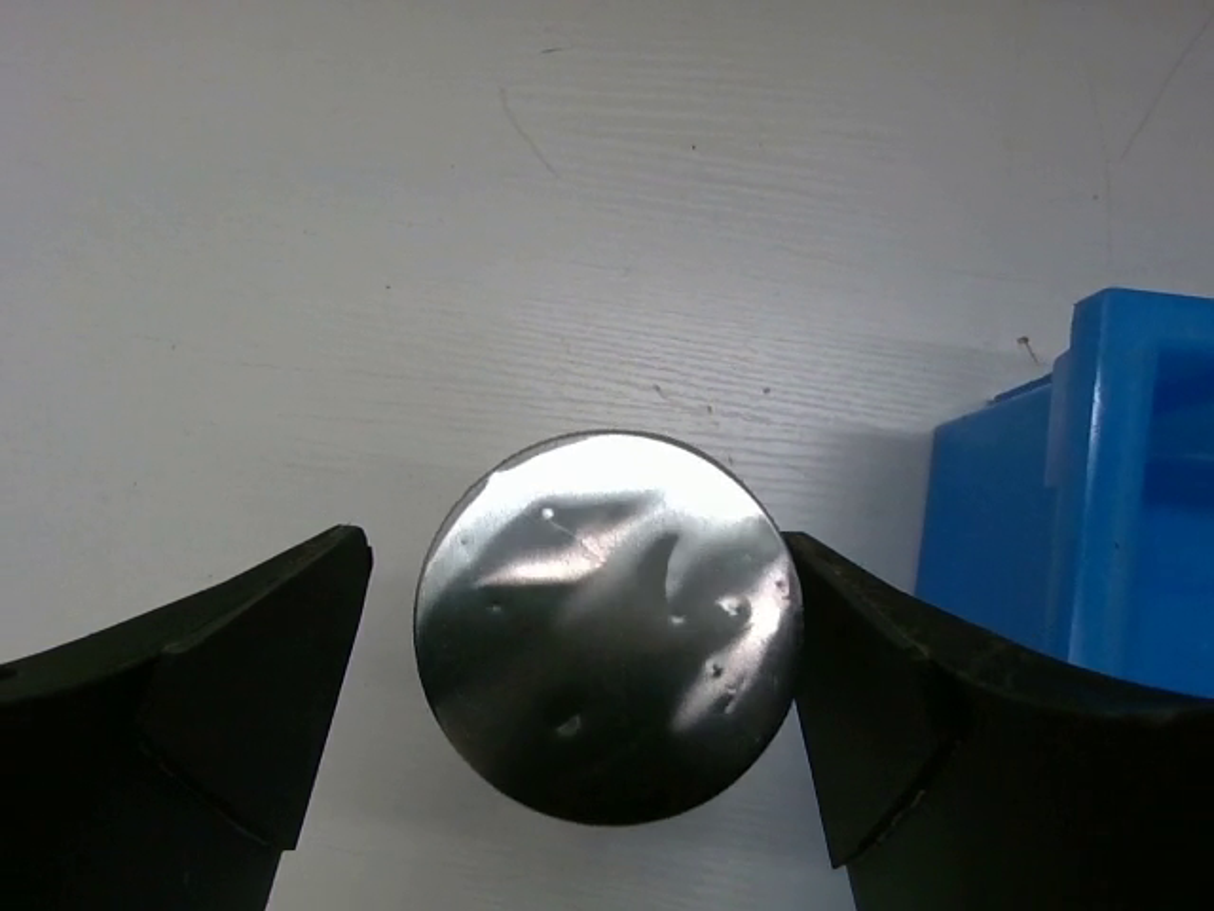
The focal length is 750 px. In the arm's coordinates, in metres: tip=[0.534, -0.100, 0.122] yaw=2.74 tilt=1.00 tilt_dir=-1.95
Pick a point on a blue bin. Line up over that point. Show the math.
Blue bin: pixel (1068, 522)
Where the gripper would land: (565, 546)
Offset right in the image ≈ 0.098 m
Offset up in the image ≈ 0.005 m
Image right, in the arm's axes = (cos(yaw), sin(yaw)) = (cos(2.74), sin(2.74)) = (-0.920, 0.391)
Image up, in the arm's axes = (-sin(yaw), cos(yaw)) = (-0.391, -0.920)
Move = offset right × image right + offset up × image up = 0.098 × (-0.920, 0.391) + 0.005 × (-0.391, -0.920) = (-0.092, 0.034) m
Target = tip + move = (0.534, -0.100) + (-0.092, 0.034) = (0.442, -0.066) m
Distance to move = √((-0.092)² + 0.034²) = 0.098 m
Already lined up (within 0.02 m)? 0.098 ≥ 0.02, so no
